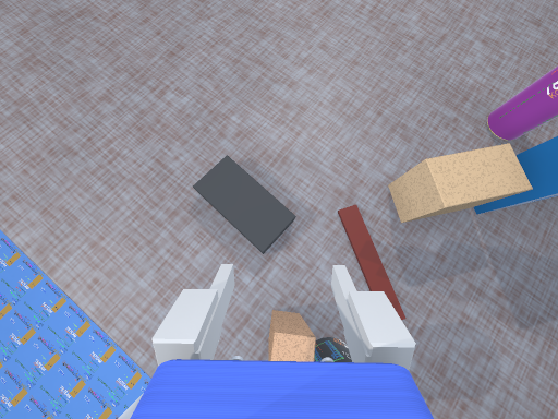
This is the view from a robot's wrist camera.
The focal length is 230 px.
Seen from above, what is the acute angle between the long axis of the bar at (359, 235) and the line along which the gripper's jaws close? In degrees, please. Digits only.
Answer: 71
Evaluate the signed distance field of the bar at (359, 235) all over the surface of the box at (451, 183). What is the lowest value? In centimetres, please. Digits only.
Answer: 5.0
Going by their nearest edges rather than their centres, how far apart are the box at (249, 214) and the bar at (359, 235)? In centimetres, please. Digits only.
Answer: 6.0
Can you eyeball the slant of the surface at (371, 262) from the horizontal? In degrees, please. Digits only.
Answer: 0
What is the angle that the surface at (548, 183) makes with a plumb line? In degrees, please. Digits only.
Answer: 0
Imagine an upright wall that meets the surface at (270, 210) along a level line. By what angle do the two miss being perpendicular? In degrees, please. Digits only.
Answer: 0
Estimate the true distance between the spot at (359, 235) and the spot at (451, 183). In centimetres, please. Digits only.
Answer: 11.2
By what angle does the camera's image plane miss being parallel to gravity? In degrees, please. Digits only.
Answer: 75
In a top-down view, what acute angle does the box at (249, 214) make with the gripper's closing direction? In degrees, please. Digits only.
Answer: 42
